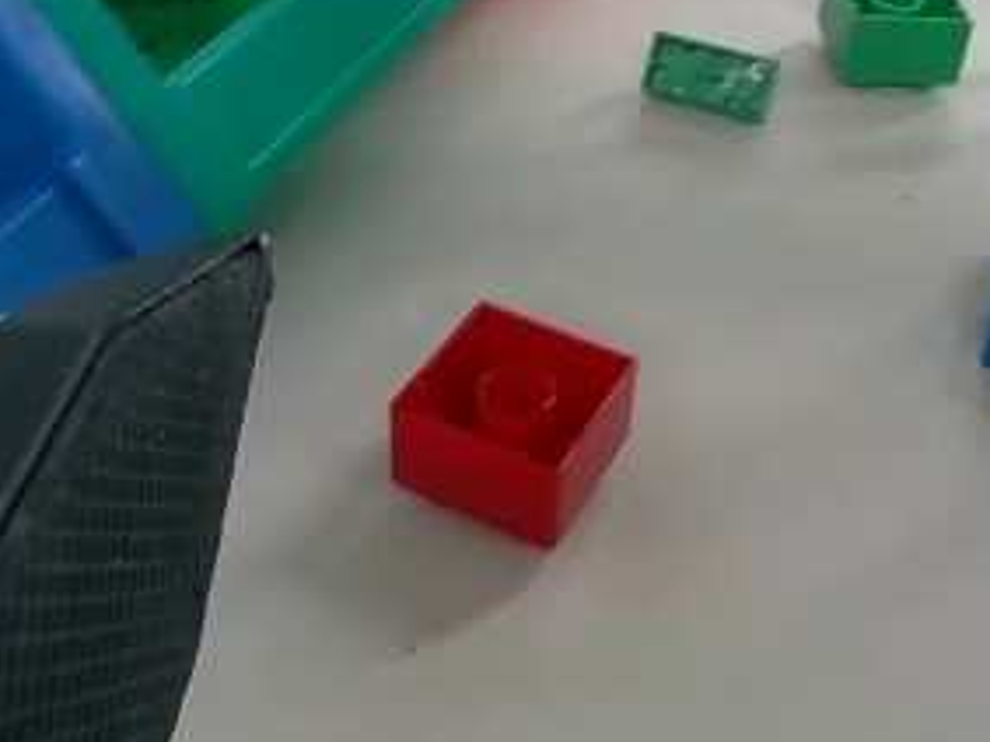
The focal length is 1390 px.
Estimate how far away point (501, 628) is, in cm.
21.5
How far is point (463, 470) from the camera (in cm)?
22.3
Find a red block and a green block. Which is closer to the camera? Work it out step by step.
Red block: pixel (512, 425), depth ≈ 22.3 cm
Green block: pixel (893, 22), depth ≈ 34.0 cm
Comparison: 22.3 < 34.0
Closer to the camera: red block
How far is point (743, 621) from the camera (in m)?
0.22
